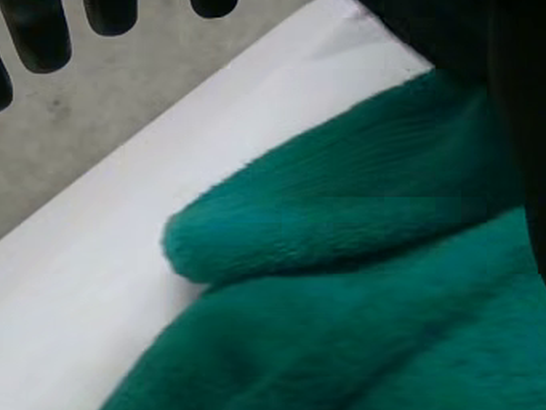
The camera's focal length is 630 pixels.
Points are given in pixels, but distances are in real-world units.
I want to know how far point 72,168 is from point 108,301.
363mm or so.
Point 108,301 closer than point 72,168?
yep
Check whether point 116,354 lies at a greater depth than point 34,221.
nope
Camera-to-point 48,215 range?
It's roughly 596mm from the lens.
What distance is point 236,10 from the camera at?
That's 850mm.
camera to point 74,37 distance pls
About 678mm from the camera.
